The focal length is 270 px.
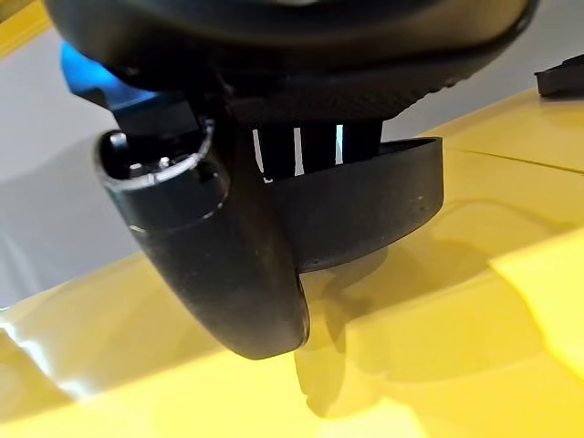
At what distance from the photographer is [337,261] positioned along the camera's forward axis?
8.1 centimetres

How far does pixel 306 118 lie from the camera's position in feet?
0.244

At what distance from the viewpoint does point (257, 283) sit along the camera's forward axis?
2.54 inches

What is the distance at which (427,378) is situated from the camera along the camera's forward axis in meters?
0.092

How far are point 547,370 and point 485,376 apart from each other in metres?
0.016

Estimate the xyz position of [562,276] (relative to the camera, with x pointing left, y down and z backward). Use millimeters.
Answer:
(-105, 20, -105)

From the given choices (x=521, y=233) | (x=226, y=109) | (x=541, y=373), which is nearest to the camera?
(x=226, y=109)

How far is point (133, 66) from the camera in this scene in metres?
0.046

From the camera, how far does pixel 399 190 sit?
83mm

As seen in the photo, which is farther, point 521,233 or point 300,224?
point 521,233

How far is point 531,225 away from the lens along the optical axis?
0.135 metres

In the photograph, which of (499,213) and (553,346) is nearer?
(553,346)

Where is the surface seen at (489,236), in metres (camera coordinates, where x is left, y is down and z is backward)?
(-0.100, 0.006, -0.139)

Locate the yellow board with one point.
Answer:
(438, 366)

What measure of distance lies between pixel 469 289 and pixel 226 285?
0.346ft

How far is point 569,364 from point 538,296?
0.029m

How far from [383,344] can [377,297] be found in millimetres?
25

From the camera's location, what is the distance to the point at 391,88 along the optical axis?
0.199 ft
